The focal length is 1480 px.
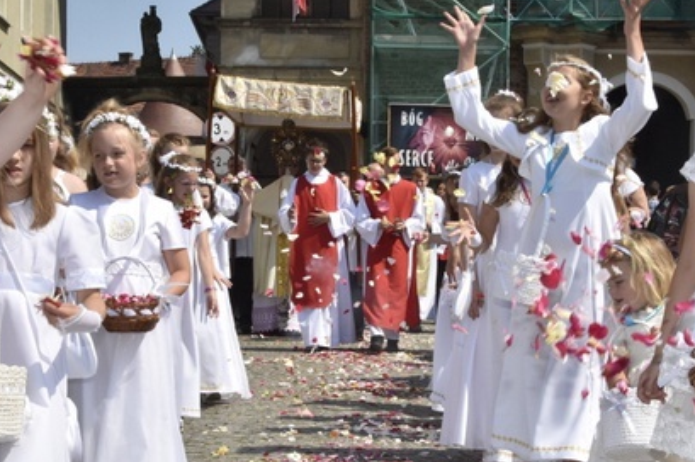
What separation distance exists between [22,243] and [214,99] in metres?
18.6

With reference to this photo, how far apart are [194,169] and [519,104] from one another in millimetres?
2404

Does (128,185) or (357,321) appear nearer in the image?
(128,185)

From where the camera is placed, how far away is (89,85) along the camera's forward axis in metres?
40.8

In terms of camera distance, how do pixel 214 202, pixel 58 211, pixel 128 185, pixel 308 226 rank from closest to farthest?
pixel 58 211 < pixel 128 185 < pixel 214 202 < pixel 308 226

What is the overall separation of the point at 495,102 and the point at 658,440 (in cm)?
464

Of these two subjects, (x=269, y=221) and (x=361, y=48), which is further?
(x=361, y=48)

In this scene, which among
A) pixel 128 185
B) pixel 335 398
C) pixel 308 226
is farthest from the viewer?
pixel 308 226

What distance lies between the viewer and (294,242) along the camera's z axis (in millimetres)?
18827

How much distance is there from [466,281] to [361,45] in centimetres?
2462

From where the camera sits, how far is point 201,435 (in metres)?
10.8

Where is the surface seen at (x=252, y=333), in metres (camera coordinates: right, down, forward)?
(-1.44, 1.56, 22.37)

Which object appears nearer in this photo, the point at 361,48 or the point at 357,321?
the point at 357,321

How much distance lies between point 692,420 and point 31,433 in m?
2.16

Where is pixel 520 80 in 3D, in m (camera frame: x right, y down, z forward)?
(3.78, -3.28, 32.38)

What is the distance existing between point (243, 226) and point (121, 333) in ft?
20.3

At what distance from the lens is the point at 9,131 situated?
3.91 m

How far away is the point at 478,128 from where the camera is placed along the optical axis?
7.48 m

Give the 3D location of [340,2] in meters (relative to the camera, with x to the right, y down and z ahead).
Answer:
(-0.16, -5.49, 35.78)

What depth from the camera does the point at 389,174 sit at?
1850 cm

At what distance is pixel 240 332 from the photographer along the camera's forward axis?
23.1 meters

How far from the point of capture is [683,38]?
3160cm

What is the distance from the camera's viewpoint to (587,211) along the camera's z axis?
24.3 feet
